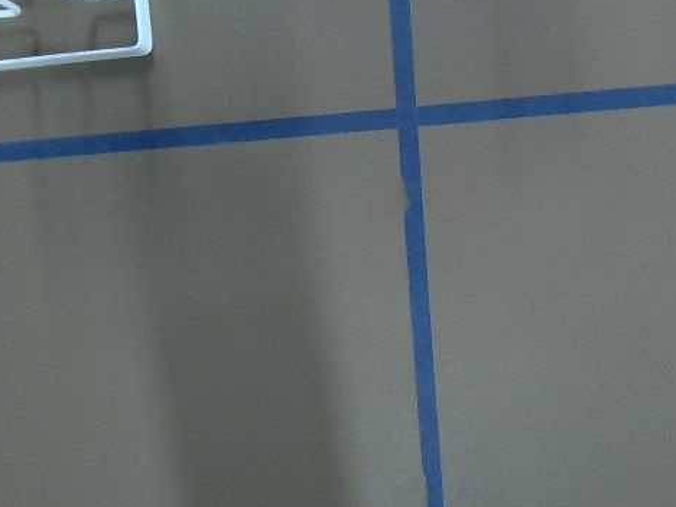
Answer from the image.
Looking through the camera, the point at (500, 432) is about 13.3 in away.
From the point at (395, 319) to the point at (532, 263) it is 2.9 in.
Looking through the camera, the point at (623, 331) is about 12.8 in away.
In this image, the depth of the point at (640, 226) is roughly 12.5 in.
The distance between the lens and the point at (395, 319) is 13.2 in.
